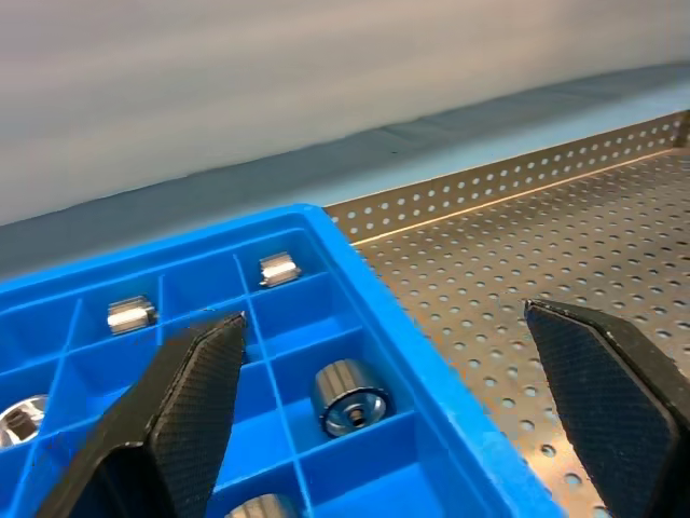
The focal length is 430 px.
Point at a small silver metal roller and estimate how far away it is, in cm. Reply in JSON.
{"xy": [350, 399], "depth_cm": 21.2}
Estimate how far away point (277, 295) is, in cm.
27.3
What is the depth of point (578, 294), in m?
0.335
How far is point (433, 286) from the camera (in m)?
0.365
